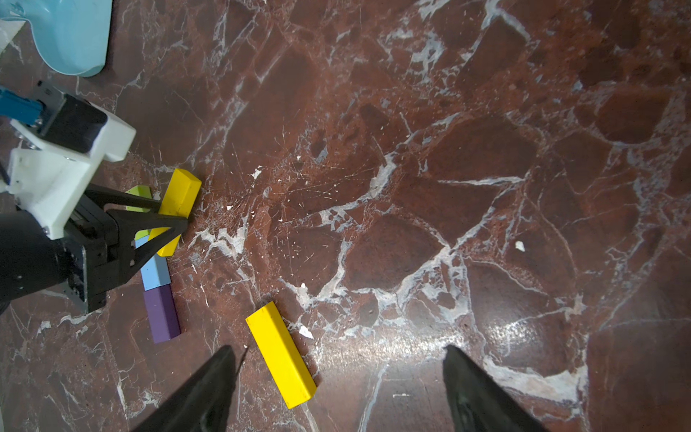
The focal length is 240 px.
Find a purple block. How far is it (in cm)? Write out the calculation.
Position in the image: (164, 323)
Opposite edges: (148, 316), (175, 310)
Size in pixels = √((175 - 148)² + (316 - 310)²) = 28 px
True size ≈ 3.3 cm
Distance from the camera = focal length × true size / size in pixels = 240 × 3.3 / 28 = 28.3 cm
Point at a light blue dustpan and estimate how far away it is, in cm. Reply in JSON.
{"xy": [70, 24], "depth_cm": 35.9}
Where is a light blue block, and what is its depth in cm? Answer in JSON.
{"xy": [154, 270], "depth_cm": 29.4}
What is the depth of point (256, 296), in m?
0.263
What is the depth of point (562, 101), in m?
0.172
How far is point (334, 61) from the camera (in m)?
0.228
